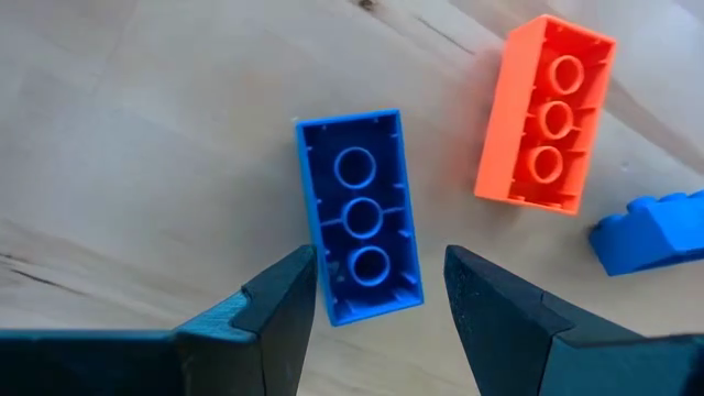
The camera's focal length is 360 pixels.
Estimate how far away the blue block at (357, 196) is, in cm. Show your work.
True span ≈ 6.4 cm
Endpoints: (346, 116), (374, 315)
Span in the image = √((374 - 346)² + (315 - 116)²) = 201 px
Distance = focal length · true span / span in the image = 360 · 6.4 / 201 = 11.5 cm
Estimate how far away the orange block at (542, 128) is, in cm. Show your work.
True span ≈ 6.4 cm
Endpoints: (527, 205), (565, 22)
Span in the image = √((565 - 527)² + (205 - 22)²) = 187 px
Distance = focal length · true span / span in the image = 360 · 6.4 / 187 = 12.3 cm
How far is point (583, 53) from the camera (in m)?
0.128
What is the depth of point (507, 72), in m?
0.132
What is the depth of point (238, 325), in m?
0.061
